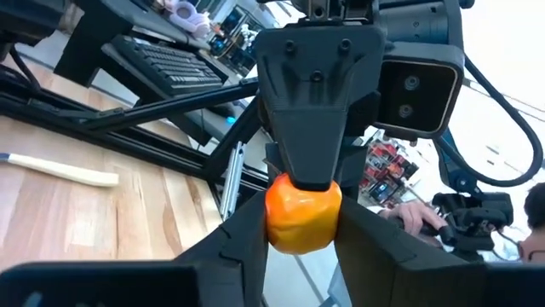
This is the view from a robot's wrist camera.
How far away does the pale handle @ (60, 168) sit from the point where this was shot?
A) 12.6 inches B) 3.1 inches C) 25.4 inches D) 6.3 inches
=> A
How far away does pixel (527, 67) sit from the point where this was shot?
A) 117.4 inches B) 221.9 inches
=> A
How far away does pixel (329, 205) sit from the point where this was shot?
A) 2.1 inches B) 1.3 inches C) 3.5 inches
=> C
How far away does the small orange fruit @ (302, 213) sit from the point where this was shot?
A) 6.7 inches B) 3.5 inches
=> B
